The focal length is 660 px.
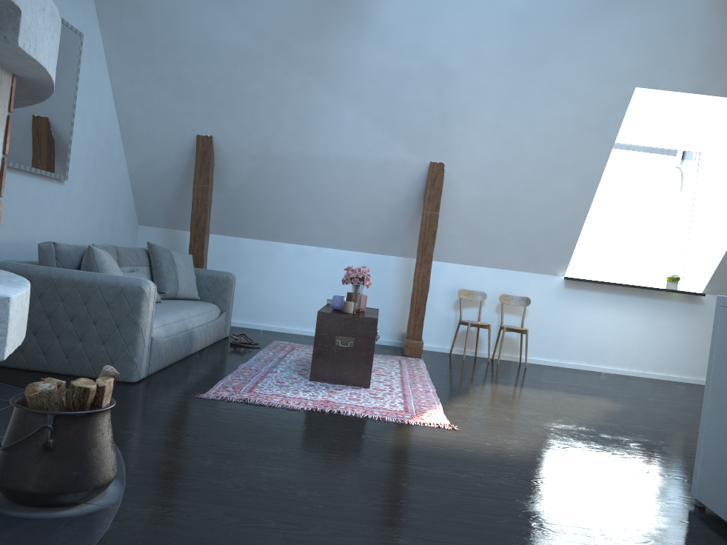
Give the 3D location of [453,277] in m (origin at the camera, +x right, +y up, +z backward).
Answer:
(0.95, -0.05, -6.96)

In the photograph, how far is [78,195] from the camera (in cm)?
562

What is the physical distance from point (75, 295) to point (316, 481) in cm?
206

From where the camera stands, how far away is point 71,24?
16.9ft

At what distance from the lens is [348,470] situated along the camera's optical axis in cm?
277

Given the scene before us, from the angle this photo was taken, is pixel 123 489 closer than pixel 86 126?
Yes

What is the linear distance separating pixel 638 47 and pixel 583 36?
0.45 m

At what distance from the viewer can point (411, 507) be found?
2436 millimetres

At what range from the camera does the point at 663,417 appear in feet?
15.8

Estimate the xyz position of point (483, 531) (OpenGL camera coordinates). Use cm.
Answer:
(42, -90, -229)

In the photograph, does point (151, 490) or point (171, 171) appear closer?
point (151, 490)

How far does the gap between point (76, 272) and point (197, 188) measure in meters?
2.55

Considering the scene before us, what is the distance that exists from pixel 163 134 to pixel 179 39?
0.99 meters

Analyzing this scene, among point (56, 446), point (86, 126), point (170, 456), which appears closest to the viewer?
point (56, 446)

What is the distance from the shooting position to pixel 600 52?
17.5 ft

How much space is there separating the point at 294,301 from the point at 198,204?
1460 millimetres

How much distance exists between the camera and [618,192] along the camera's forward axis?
22.5 metres

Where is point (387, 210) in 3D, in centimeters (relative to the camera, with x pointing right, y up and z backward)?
(24, 62, -659)

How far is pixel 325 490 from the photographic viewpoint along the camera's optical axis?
250 cm

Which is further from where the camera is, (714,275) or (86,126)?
(714,275)

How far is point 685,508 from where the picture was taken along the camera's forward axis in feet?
9.21

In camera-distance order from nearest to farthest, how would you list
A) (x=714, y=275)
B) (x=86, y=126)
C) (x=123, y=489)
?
(x=123, y=489) < (x=86, y=126) < (x=714, y=275)

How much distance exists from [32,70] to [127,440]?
1.53 metres
